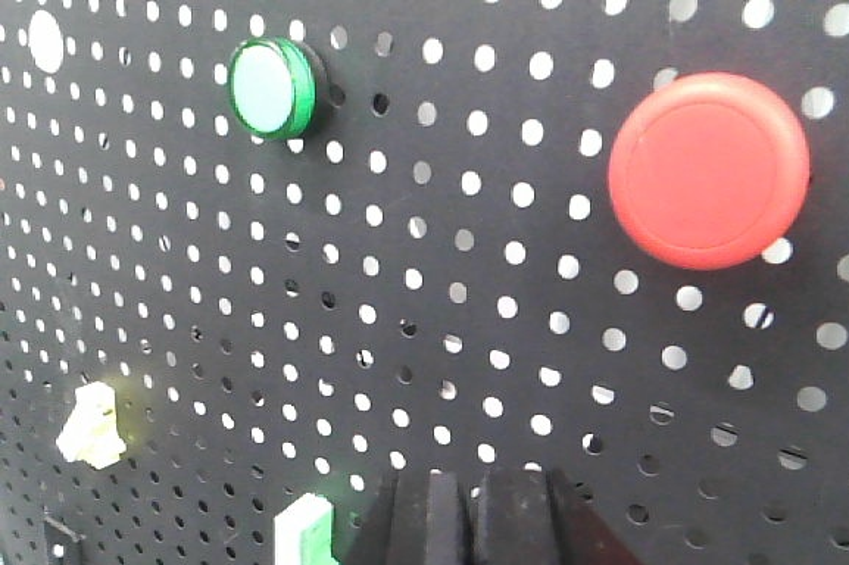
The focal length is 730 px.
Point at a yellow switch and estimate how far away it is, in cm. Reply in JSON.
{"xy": [90, 440], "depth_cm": 32.1}
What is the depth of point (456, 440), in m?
0.23
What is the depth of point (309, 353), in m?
0.25
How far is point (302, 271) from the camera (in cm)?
24.5
